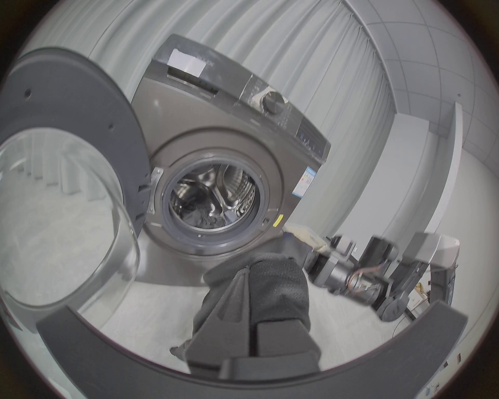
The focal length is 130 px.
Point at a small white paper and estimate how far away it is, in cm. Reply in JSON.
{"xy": [309, 173], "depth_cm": 45.8}
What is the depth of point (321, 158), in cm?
43.1
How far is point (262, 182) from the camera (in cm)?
41.0
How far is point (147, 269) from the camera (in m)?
0.396
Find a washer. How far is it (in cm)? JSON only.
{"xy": [236, 157], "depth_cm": 34.7}
